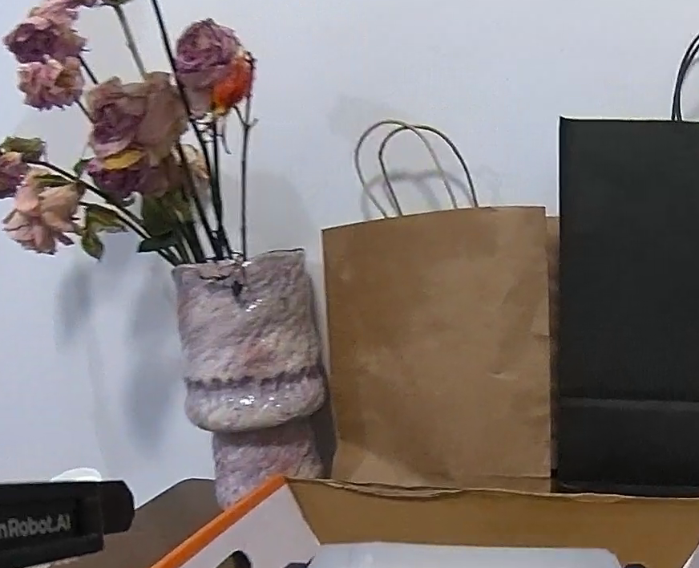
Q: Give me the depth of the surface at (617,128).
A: approx. 37.7 cm
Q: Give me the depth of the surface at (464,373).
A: approx. 46.4 cm
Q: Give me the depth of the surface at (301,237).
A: approx. 60.2 cm
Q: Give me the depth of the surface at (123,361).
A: approx. 73.2 cm
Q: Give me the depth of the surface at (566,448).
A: approx. 39.2 cm
